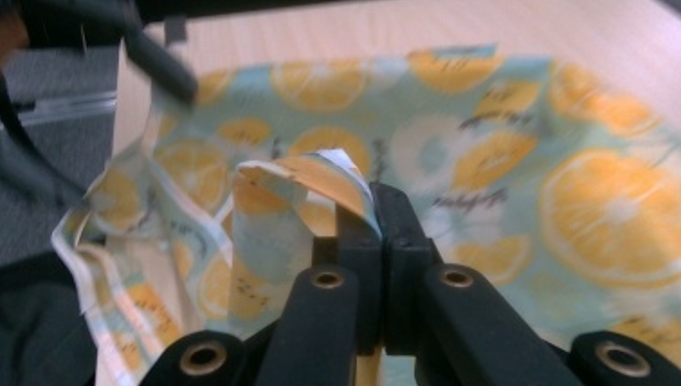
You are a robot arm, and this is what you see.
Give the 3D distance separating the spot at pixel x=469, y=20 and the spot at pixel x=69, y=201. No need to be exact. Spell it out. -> Forty centimetres
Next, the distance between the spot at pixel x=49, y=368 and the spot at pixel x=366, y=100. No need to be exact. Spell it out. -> Thirty-three centimetres
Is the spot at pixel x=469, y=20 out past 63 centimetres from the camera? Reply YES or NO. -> NO
